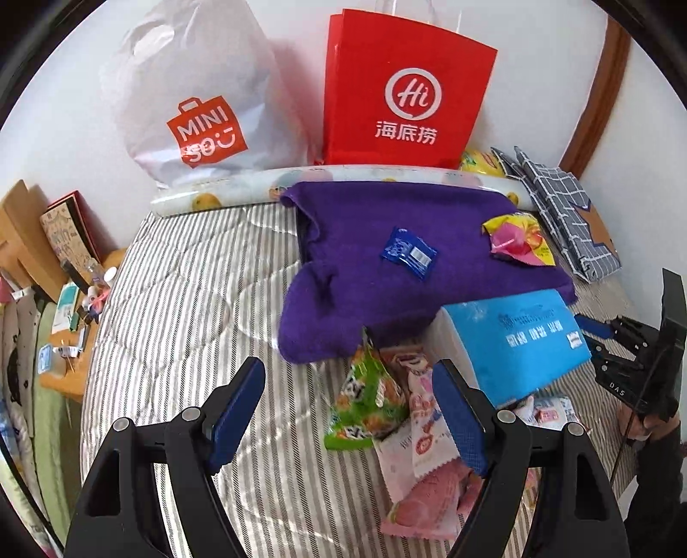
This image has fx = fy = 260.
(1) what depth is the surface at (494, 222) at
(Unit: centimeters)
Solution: 29.5 centimeters
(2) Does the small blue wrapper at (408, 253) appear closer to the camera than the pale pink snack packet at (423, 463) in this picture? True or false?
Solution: false
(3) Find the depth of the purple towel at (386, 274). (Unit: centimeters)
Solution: 26.8 centimeters
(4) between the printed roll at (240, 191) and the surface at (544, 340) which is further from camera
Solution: the printed roll at (240, 191)
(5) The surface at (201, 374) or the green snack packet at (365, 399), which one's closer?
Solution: the green snack packet at (365, 399)
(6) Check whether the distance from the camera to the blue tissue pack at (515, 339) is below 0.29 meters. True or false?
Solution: true
